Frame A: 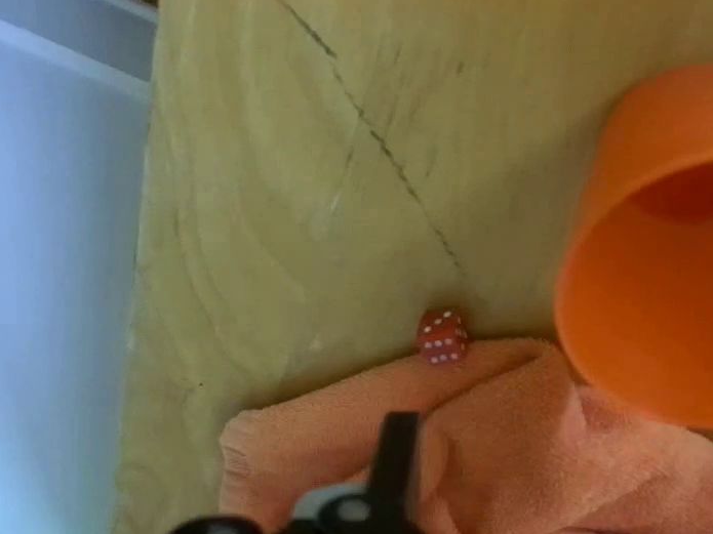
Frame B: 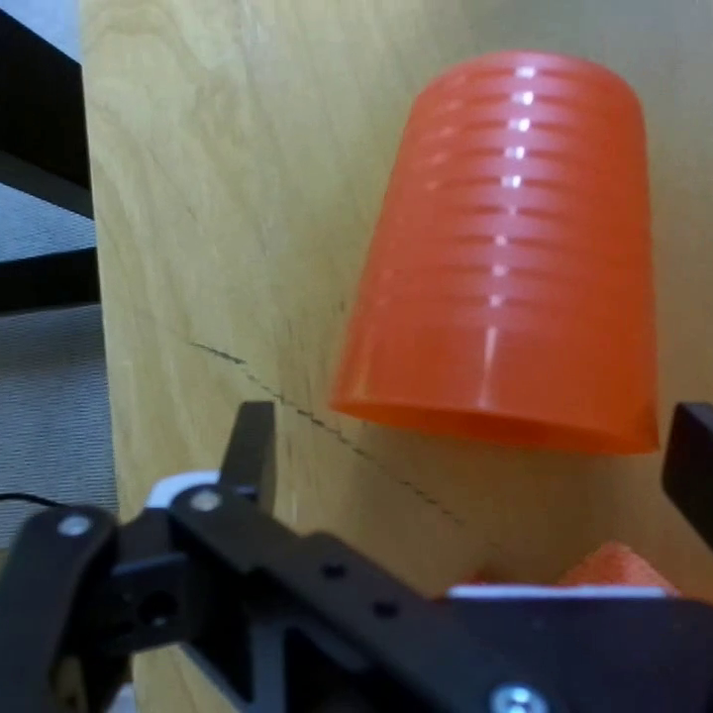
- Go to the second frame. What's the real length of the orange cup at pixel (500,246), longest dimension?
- about 9.8cm
